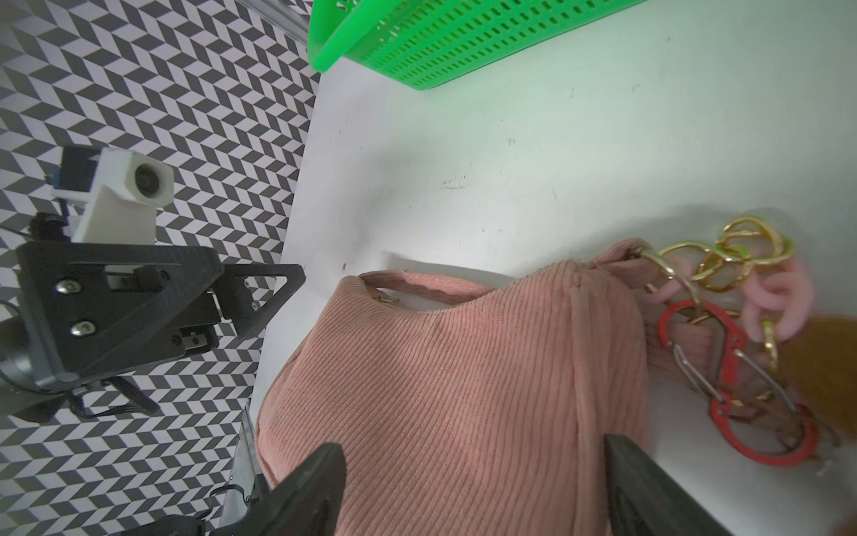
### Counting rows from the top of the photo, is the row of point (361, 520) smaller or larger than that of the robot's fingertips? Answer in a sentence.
The row number is larger for point (361, 520).

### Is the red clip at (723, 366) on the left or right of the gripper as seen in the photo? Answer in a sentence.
That's right.

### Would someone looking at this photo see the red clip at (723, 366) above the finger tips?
Yes.

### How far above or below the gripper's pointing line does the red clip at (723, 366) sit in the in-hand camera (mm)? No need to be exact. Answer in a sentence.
Shift 16mm up to line up.

